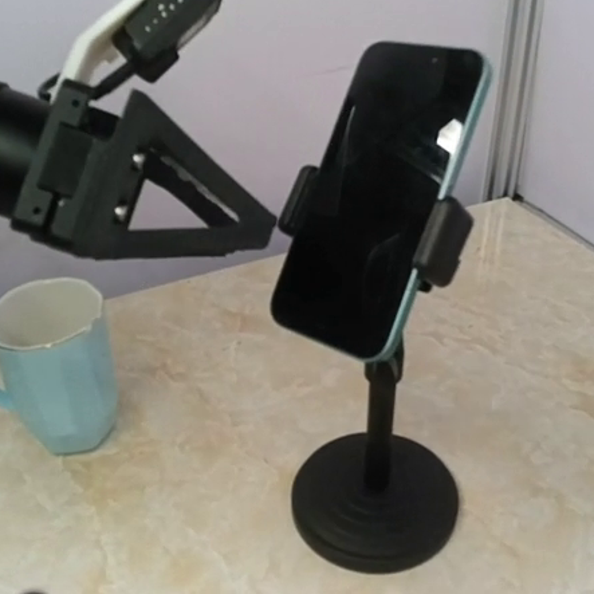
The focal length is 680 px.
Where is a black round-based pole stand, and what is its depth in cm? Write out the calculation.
Position in the image: (388, 530)
Edges: (292, 503), (457, 503)
Size in the image = 457 - 292 = 165 px
Physical size ~ 11.0 cm
Depth = focal length * physical size / size in the image = 680 * 11.0 / 165 = 45.3 cm
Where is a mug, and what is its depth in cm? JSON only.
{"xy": [61, 413], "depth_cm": 43.9}
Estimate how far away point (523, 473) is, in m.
0.479
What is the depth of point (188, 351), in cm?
58.3
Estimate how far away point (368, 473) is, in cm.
43.8
